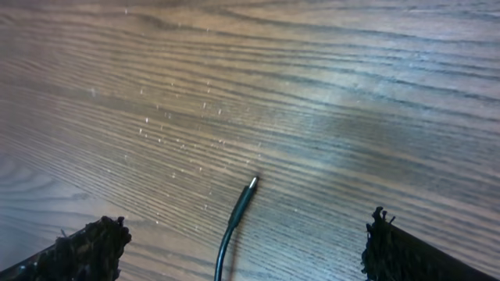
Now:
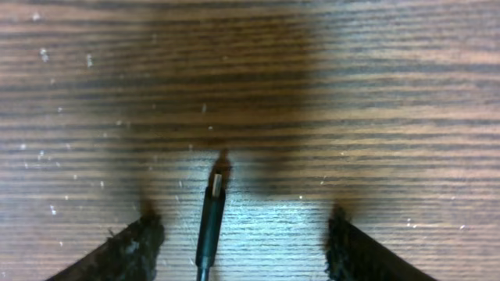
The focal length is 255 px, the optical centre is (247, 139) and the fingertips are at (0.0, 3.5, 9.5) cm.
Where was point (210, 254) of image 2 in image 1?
[237, 220]
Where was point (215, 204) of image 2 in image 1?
[249, 190]
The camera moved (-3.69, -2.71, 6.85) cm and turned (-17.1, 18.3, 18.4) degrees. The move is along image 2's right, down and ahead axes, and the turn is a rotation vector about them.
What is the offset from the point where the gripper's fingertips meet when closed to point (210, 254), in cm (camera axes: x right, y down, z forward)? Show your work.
Match in image 1: (237, 220)
Lens distortion: small
Without the rotation = (237, 220) rotated by (17.1, -18.3, -18.4) degrees = (170, 156)
Disparity in y = 156 - 254 = -98 px
Pixels from centre = 156 - 139 = 17 px
Depth = (focal length * move down - pixels from centre * move ahead) / disparity = (255 * (-2.71) - 17 * 6.85) / (-98) = (-691.05 - 116.45) / (-98) = -807.5 / (-98) = 8.2 cm
Right of the camera = (x - centre x) * depth / focal length = (210 - 247) * 8.2 / 255 = -1.2 cm
Down from the camera = (y - centre y) * depth / focal length = (254 - 139) * 8.2 / 255 = 3.7 cm
Offset = (right, down, depth) - fingertips = (-1.2, 3.7, 8.2) - (0.0, 3.5, 9.5) = (-1.2, 0.2, -1.3) cm
Would the fingertips close on that exact spot? yes
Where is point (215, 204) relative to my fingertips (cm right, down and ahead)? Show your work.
Match in image 1: (249, 190)
Lens distortion: small
Without the rotation = (249, 190) rotated by (17.1, -18.3, -18.4) degrees = (171, 124)
Disparity in y = 124 - 204 = -80 px
Pixels from centre = 124 - 139 = -15 px
Depth = (focal length * move down - pixels from centre * move ahead) / disparity = (255 * (-2.71) - (-15) * 6.85) / (-80) = (-691.05 - (-102.75)) / (-80) = -588.3 / (-80) = 7.4 cm
Right of the camera = (x - centre x) * depth / focal length = (215 - 247) * 7.4 / 255 = -0.9 cm
Down from the camera = (y - centre y) * depth / focal length = (204 - 139) * 7.4 / 255 = 1.9 cm
Offset = (right, down, depth) - fingertips = (-0.9, 1.9, 7.4) - (0.0, 3.5, 9.5) = (-0.9, -1.6, -2.1) cm
Would the fingertips close on that exact spot? no
